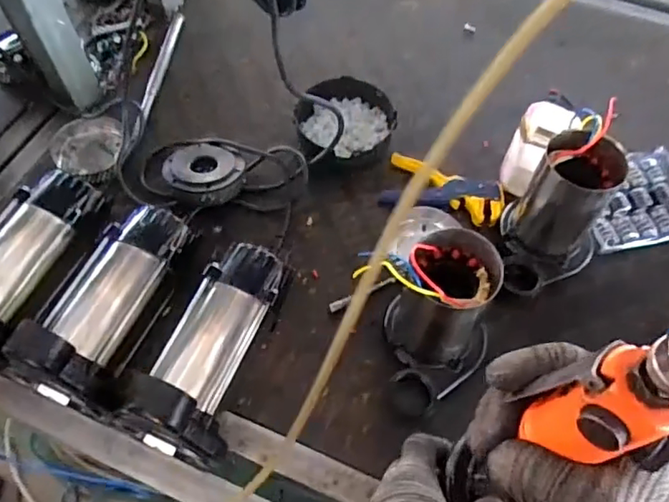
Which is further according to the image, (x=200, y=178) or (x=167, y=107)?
(x=167, y=107)

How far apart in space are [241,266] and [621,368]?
0.476 meters

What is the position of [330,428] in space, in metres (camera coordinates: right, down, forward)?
(-0.004, 0.202, 0.649)

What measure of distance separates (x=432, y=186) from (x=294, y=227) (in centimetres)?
21.0

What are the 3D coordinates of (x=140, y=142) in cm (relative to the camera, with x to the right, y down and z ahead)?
(-28.2, -15.8, 82.8)

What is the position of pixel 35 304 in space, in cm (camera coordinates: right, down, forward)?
(-34.0, 6.1, 64.9)

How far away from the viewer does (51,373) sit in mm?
528

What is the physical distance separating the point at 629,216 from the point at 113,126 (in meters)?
0.739

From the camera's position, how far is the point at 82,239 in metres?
0.701

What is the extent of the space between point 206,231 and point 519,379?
0.563 metres

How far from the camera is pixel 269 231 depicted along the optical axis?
0.764 metres

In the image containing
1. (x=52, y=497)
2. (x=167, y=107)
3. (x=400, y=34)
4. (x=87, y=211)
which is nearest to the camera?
(x=87, y=211)

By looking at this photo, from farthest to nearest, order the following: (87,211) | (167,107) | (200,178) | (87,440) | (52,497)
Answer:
(52,497), (167,107), (200,178), (87,211), (87,440)

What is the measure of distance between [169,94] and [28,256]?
0.354 meters

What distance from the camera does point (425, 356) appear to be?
2.148 ft

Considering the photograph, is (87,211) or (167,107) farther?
(167,107)

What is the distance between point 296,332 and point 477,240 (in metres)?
0.248

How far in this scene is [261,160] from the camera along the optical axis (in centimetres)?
80.6

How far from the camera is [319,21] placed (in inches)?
37.44

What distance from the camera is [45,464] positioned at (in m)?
1.359

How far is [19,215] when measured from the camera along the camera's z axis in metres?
0.674

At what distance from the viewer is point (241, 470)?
0.628 meters

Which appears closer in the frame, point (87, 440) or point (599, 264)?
point (87, 440)
